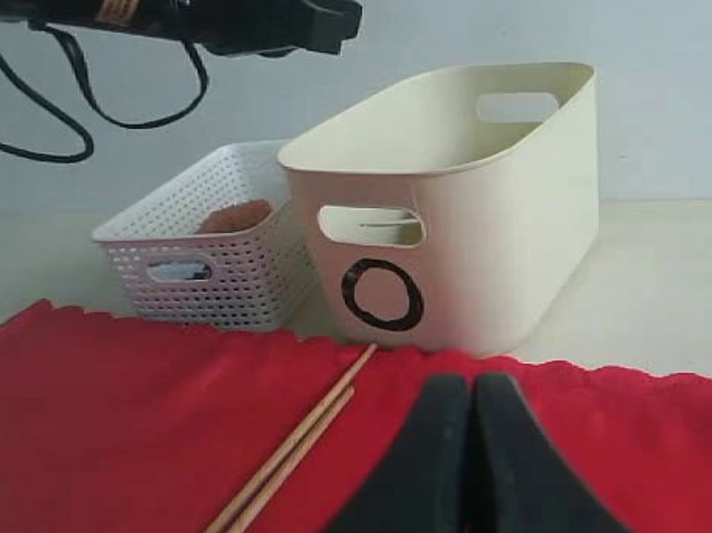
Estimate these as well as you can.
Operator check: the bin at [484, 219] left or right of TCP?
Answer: right
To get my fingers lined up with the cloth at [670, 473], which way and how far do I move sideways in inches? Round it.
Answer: right by 4 inches
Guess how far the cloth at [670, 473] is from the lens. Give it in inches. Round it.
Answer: about 14 inches
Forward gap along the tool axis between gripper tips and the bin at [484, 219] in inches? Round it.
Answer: about 12 inches
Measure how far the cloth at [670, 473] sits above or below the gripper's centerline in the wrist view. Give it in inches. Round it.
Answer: down by 6 inches
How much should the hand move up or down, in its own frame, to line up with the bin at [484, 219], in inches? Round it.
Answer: down by 3 inches
